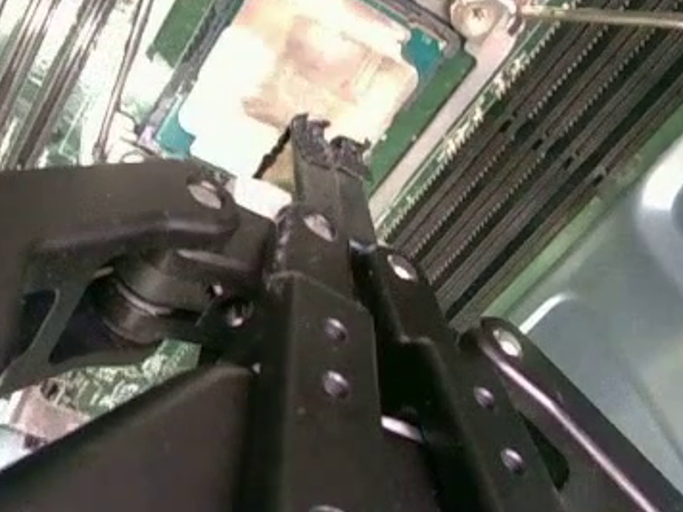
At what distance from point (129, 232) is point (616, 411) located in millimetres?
131

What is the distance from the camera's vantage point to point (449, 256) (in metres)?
0.207

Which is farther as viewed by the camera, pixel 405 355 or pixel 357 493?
pixel 405 355

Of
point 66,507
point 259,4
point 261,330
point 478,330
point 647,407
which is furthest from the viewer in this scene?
point 647,407

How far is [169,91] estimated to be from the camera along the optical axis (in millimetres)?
167

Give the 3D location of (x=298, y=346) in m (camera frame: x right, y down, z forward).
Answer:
(-0.005, 0.010, 0.085)

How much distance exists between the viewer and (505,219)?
0.661 feet

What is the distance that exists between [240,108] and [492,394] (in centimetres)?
9.3

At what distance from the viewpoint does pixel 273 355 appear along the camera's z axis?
85mm

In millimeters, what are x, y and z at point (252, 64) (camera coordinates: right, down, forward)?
(-19, -41, 161)

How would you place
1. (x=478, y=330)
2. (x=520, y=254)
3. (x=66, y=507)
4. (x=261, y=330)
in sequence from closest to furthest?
(x=66, y=507)
(x=261, y=330)
(x=478, y=330)
(x=520, y=254)

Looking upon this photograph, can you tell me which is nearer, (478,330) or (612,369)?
(478,330)

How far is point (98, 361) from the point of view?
103 mm

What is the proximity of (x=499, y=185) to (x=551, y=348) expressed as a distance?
0.047 metres

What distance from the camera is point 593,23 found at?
171 mm

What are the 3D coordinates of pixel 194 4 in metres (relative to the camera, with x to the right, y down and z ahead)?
(-0.031, -0.054, 0.158)

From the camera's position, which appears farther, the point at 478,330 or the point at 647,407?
the point at 647,407

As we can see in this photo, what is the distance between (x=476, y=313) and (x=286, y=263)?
123 millimetres

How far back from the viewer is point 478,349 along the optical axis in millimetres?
118

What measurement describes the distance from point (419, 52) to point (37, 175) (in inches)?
3.87

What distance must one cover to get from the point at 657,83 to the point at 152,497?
0.162 metres

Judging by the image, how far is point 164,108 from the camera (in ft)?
0.554

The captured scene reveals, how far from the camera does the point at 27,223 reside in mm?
84
